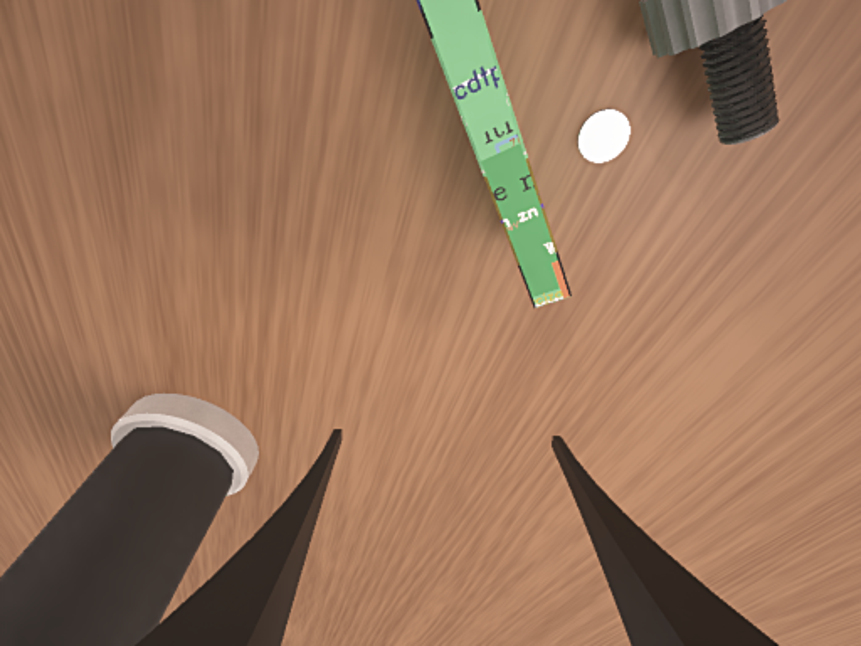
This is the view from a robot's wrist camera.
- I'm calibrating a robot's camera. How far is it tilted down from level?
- 54 deg
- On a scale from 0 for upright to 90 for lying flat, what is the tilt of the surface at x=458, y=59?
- 90 deg
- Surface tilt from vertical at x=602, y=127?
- 90 deg
